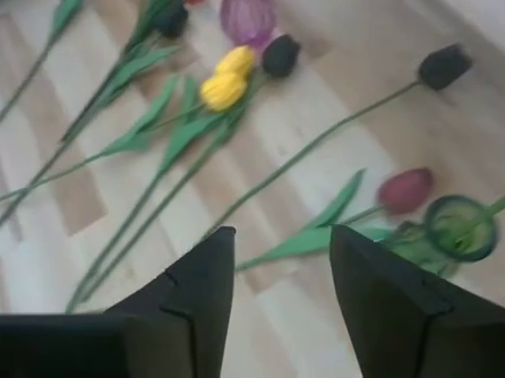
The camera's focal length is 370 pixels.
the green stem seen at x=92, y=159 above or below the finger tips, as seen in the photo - Above
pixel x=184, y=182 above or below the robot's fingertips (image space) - Above
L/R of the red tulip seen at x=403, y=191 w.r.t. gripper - Right
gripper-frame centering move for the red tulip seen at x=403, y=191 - Right 0.13 m, down 0.07 m
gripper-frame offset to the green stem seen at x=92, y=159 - Left 0.18 m, down 0.06 m, forward 0.28 m
